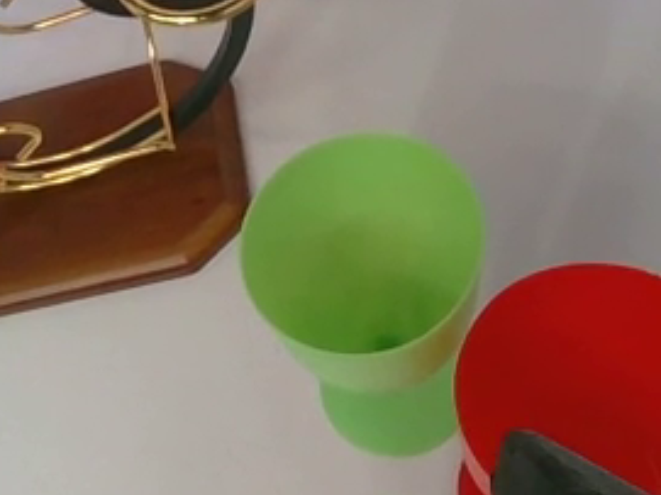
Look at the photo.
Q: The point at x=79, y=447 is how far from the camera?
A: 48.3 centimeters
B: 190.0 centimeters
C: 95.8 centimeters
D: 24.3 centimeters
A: A
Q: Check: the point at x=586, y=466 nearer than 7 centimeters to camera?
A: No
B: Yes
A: A
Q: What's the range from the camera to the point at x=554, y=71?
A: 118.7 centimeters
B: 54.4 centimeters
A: B
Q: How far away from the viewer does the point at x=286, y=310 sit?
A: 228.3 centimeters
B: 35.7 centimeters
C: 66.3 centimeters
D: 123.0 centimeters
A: B
